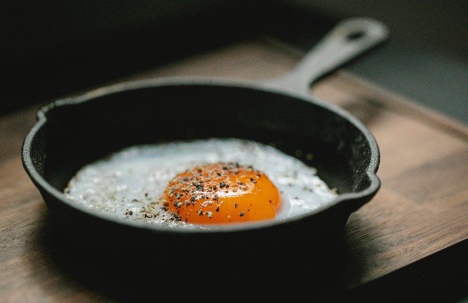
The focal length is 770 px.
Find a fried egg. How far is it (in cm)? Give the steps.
Location: (200, 184)
Edge pixels: (69, 184), (335, 191)
Size in pixels = sqrt((335 - 69)^2 + (191 - 184)^2) = 266 px
True size ≈ 10.6 cm
Distance = focal length * true size / size in pixels = 770 * 10.6 / 266 = 30.7 cm
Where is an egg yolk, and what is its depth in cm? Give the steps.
Location: (221, 195)
Edge pixels: (164, 195), (279, 195)
Size in pixels = 279 - 164 = 115 px
True size ≈ 4.4 cm
Distance = focal length * true size / size in pixels = 770 * 4.4 / 115 = 29.5 cm
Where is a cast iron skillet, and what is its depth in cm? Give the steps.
Location: (214, 117)
Edge pixels: (22, 155), (358, 122)
Size in pixels = sqrt((358 - 22)^2 + (155 - 122)^2) = 338 px
True size ≈ 14.6 cm
Distance = focal length * true size / size in pixels = 770 * 14.6 / 338 = 33.3 cm
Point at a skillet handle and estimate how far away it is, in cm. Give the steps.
Location: (333, 52)
Edge pixels: (280, 87), (380, 23)
Size in pixels = sqrt((380 - 280)^2 + (87 - 23)^2) = 119 px
True size ≈ 5.6 cm
Distance = focal length * true size / size in pixels = 770 * 5.6 / 119 = 36.2 cm
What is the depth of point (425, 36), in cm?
47.8
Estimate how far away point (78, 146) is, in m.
0.324
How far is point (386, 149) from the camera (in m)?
0.350
